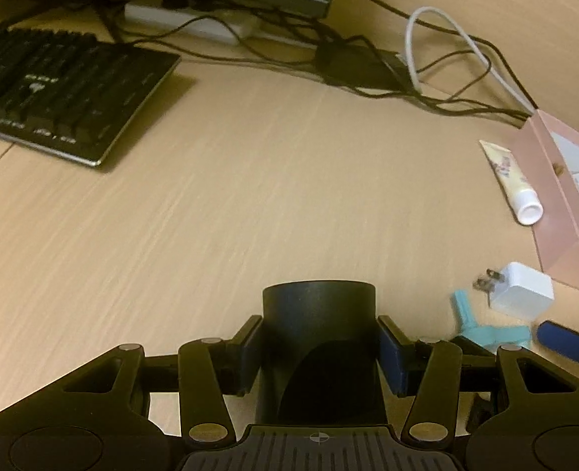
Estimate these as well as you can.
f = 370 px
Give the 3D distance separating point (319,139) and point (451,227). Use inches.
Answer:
5.4 inches
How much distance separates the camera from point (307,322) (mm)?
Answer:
116 millimeters
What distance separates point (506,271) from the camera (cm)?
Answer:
22.7 centimeters
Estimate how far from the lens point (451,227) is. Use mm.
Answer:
285 millimeters
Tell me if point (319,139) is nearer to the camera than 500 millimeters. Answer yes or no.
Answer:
yes
